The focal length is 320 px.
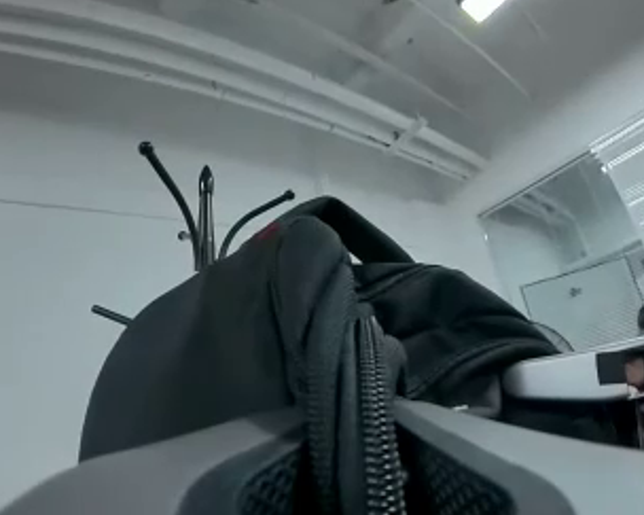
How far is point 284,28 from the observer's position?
2018 mm

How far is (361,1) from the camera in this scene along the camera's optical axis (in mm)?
1929

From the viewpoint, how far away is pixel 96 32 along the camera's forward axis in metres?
1.072

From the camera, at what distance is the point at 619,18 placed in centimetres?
142.1

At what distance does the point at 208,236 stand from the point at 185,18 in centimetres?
219.6

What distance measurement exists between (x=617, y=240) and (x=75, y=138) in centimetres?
347.5

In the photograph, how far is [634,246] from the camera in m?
1.726

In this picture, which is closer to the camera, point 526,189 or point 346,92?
point 346,92

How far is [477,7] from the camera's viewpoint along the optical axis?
1.231 m

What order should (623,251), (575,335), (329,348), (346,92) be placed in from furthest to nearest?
(575,335)
(623,251)
(346,92)
(329,348)

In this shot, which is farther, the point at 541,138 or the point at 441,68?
the point at 441,68

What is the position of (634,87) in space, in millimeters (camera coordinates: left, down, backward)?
(-2114, -1157, -1424)

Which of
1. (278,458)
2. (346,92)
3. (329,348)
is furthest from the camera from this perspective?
(346,92)

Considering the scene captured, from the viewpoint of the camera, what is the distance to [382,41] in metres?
2.061

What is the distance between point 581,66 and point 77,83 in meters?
3.353

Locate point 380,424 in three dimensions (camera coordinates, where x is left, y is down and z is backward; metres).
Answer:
(-0.014, 0.044, -0.077)

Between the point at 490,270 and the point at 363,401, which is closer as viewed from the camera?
the point at 363,401

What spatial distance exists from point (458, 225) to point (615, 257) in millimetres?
1315

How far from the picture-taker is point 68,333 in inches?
42.52

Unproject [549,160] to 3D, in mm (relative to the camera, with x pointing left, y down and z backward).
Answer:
(-1683, -722, -1969)

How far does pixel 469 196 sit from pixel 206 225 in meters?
2.535

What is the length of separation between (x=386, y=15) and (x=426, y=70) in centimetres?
66.7

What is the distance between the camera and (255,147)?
1917 mm
